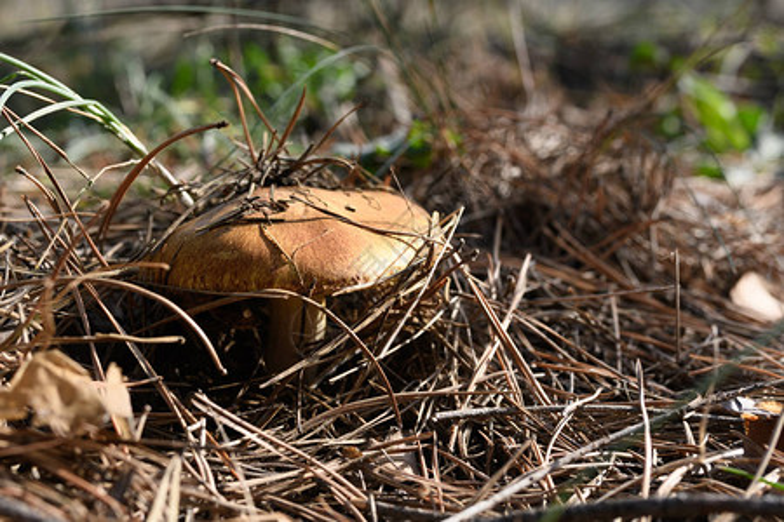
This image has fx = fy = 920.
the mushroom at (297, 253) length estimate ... 7.5 cm
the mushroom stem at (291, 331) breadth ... 1.5 cm
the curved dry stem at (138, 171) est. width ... 0.2 cm
